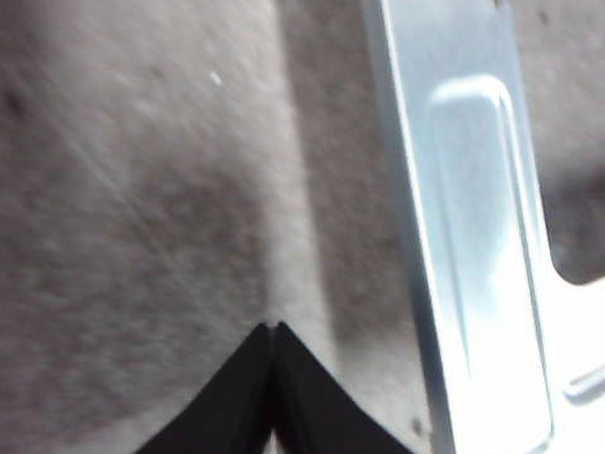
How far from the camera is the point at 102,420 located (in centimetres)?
11.7

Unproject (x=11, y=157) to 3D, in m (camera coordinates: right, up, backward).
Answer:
(-0.057, 0.014, -0.109)

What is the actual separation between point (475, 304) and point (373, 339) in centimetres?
4.6

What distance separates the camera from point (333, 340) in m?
0.143

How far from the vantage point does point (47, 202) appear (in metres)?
0.112

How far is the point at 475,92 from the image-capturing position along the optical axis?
0.345 ft

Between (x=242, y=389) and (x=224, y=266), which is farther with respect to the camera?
(x=224, y=266)

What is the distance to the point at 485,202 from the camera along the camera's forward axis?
10.8 centimetres

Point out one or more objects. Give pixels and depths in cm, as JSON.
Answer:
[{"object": "grey table", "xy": [52, 215], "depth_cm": 11.2}]

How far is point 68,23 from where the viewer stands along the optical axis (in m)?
0.114

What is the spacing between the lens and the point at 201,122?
0.127 m

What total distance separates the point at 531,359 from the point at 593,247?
87 millimetres

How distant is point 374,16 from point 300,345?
2.41 inches

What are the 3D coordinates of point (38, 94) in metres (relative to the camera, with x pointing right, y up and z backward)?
(-0.053, 0.027, -0.111)

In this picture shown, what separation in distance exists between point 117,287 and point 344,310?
5.6 centimetres

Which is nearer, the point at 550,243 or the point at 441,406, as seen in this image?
the point at 441,406

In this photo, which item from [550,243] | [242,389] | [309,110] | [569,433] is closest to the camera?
[242,389]

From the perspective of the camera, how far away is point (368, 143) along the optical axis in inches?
5.83
